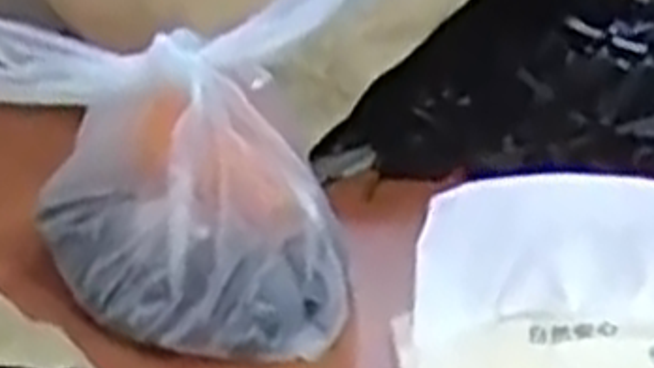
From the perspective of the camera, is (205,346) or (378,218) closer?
(205,346)

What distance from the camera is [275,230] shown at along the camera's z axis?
70.5cm

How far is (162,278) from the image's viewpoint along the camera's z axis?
74.5 centimetres

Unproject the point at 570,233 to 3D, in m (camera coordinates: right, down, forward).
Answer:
(0.102, 0.021, 0.571)

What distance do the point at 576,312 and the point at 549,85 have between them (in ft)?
1.352

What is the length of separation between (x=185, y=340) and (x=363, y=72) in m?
0.263

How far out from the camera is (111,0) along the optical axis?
1.063 metres

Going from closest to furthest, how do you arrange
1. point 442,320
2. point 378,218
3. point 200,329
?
point 442,320
point 200,329
point 378,218

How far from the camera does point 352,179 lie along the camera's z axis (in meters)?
0.936

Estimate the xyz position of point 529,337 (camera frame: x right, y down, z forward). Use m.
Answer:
(0.084, 0.064, 0.564)

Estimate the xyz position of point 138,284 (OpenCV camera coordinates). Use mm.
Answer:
(-101, 54, 754)

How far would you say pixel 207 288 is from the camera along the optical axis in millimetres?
707

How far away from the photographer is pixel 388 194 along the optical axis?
2.955 feet

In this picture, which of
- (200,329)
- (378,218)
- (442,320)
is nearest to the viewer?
(442,320)

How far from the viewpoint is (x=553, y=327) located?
570 mm

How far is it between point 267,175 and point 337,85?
7.83 inches

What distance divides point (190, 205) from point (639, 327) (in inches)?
10.65

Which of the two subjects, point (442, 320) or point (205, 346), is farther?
point (205, 346)

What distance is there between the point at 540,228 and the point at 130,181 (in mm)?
320

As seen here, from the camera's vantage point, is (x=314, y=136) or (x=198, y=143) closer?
(x=198, y=143)

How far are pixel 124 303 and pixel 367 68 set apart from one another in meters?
0.251

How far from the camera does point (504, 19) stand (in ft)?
3.172

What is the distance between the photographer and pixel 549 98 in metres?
0.957
